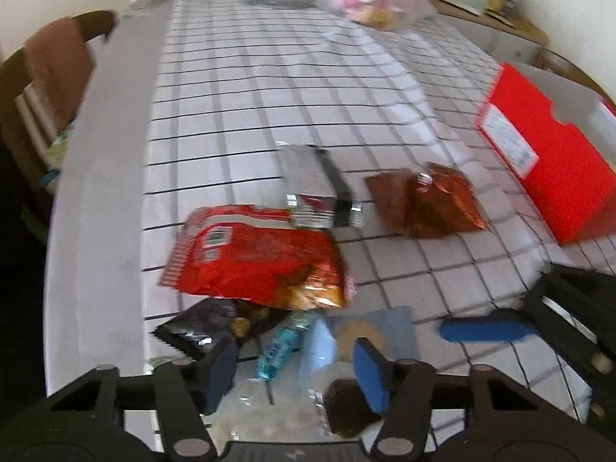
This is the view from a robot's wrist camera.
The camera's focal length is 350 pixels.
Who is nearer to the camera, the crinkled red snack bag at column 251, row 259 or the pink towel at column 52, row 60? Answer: the crinkled red snack bag
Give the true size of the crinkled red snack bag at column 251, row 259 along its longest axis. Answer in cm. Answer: roughly 10.4 cm
